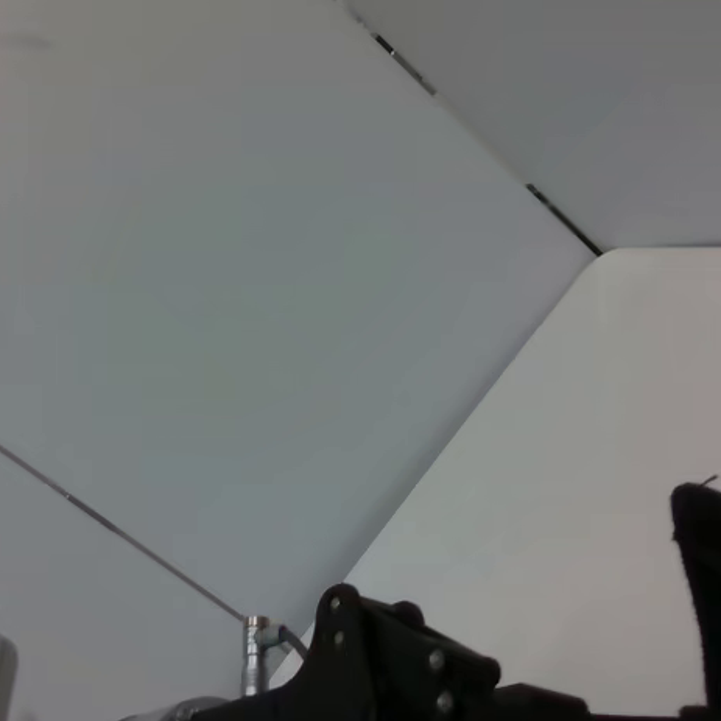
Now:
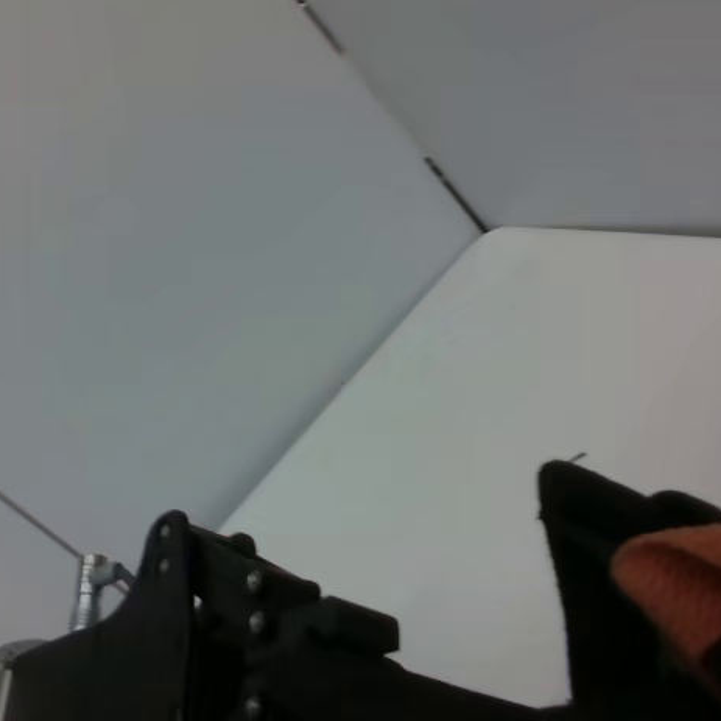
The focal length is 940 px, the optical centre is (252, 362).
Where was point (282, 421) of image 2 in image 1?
[405, 458]
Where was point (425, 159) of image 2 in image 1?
[528, 186]
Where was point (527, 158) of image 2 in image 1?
[634, 179]
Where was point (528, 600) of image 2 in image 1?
[676, 629]
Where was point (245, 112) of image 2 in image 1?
[345, 163]
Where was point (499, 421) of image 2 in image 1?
[629, 446]
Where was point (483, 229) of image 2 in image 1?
[596, 252]
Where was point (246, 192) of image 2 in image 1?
[352, 238]
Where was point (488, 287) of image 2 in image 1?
[605, 310]
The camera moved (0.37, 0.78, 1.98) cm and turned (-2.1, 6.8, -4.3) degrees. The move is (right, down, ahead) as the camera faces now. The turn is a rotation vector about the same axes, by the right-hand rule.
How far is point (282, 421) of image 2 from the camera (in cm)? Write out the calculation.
In image 1: (405, 458)
Lens distortion: small
Without the rotation = (405, 458) rotated by (2.1, -6.8, 4.3) degrees = (286, 429)
Parallax in y = 429 - 421 = 8 px, too small to triangulate
Depth by eye: about 73.0 cm
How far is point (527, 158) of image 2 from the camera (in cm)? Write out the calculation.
In image 1: (634, 179)
Lens distortion: small
Without the rotation = (634, 179) rotated by (2.1, -6.8, 4.3) degrees = (525, 175)
Parallax in y = 175 - 158 = 17 px
Pixels from centre = 175 - 362 = -187 px
Depth = (focal length * move down - pixels from centre * move ahead) / parallax = (940 * 0.78 - (-187) * 1.98) / 17 = (733.2 - (-370.26)) / 17 = 1103.46 / 17 = 64.9 cm
